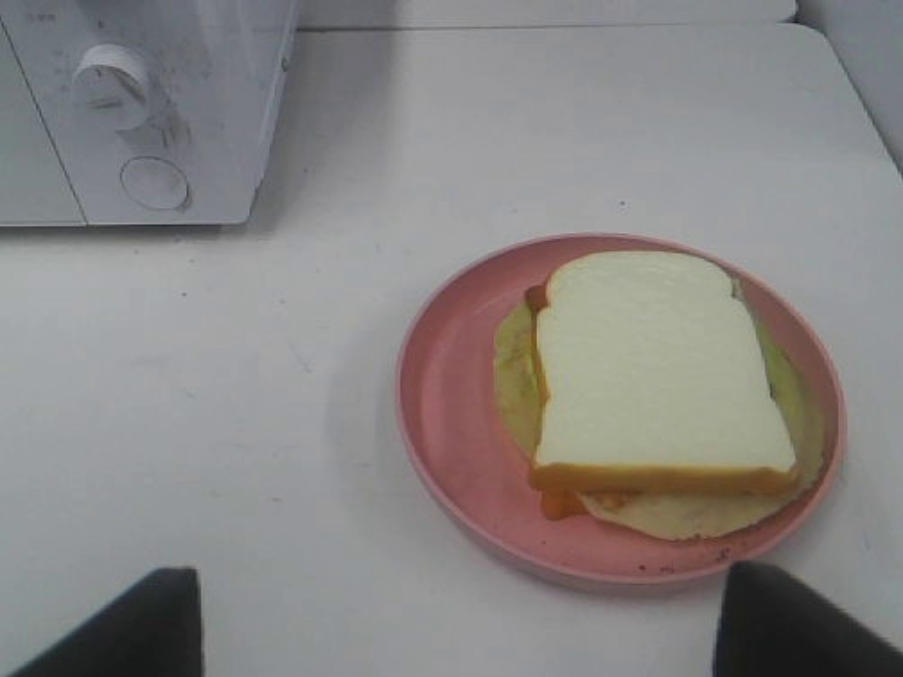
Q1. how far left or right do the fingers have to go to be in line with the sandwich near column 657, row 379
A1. Around 9.3 centimetres right.

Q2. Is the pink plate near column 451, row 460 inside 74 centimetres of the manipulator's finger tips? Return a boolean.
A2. True

